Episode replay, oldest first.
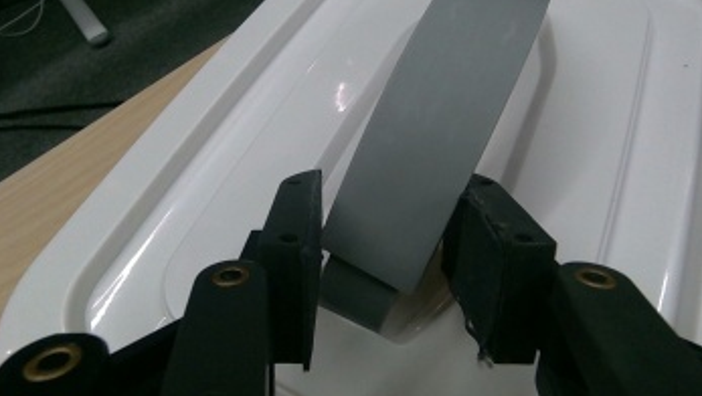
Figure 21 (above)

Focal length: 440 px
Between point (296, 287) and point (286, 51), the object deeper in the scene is point (286, 51).
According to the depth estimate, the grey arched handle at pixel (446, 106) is ten centimetres from the camera.
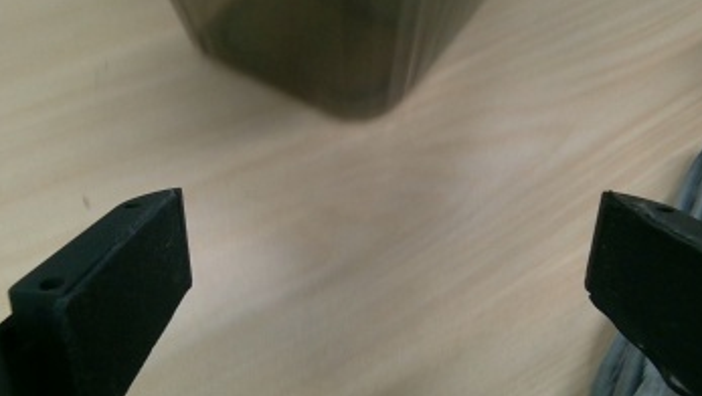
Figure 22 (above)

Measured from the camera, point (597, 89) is twenty-two centimetres away.
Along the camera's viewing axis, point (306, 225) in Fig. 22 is eighteen centimetres out.
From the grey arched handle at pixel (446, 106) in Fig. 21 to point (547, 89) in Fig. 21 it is twelve centimetres.
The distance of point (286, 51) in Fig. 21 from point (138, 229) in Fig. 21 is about eleven centimetres.
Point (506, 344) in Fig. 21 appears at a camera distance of eight centimetres.
